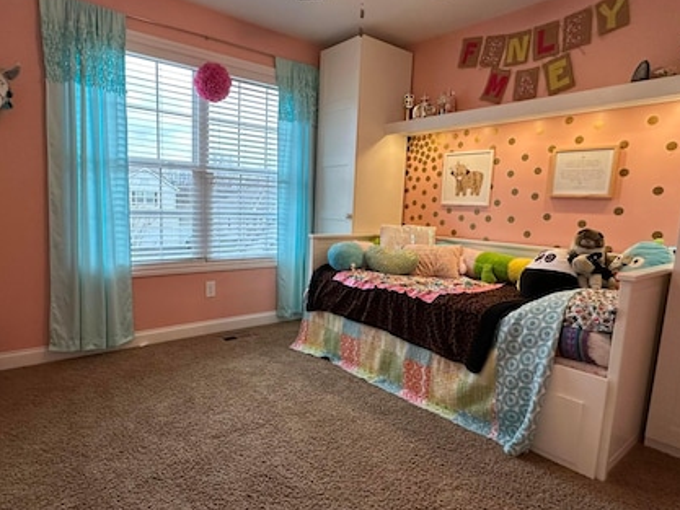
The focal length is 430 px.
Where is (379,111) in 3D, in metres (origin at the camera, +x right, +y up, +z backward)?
(0.30, 1.15, -3.52)

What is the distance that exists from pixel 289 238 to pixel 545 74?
7.13ft

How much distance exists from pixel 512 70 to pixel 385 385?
2.28 metres

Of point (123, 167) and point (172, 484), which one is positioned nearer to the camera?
point (172, 484)

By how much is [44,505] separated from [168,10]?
291 cm

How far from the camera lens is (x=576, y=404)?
1779 millimetres

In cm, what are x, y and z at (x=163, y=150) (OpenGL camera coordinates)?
(-125, 73, -297)

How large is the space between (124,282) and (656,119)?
333 cm

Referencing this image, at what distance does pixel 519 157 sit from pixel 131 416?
9.40 ft

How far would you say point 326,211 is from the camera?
370 cm

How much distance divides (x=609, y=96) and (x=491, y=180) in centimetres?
89

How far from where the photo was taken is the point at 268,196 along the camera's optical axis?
3.56 meters

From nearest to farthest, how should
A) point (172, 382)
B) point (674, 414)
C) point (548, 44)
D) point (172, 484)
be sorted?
point (172, 484)
point (674, 414)
point (172, 382)
point (548, 44)

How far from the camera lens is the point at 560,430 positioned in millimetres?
1829

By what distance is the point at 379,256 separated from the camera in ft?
9.80

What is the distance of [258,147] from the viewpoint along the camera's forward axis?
3432mm

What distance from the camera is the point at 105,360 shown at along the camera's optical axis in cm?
264

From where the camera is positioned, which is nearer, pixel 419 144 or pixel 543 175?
pixel 543 175

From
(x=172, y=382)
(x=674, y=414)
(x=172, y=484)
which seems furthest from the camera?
(x=172, y=382)

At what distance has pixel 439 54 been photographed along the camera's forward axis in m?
3.48

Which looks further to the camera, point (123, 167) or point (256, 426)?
point (123, 167)

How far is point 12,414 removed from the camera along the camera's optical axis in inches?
75.8

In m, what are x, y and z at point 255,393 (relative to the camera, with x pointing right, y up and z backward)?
(-0.47, -0.75, -2.29)
